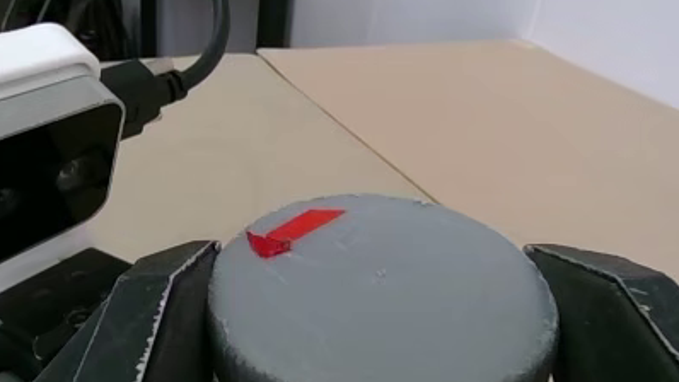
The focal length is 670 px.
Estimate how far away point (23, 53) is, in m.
0.142
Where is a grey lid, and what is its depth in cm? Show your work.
Location: (393, 338)
Edges: (212, 327), (557, 327)
Apparent span = 557 − 212 = 345 px
Real span ≈ 4.3 cm
Distance from the camera = focal length × real span ÷ apparent span = 670 × 4.3 ÷ 345 = 8.4 cm
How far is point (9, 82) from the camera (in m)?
0.138
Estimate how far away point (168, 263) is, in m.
0.087
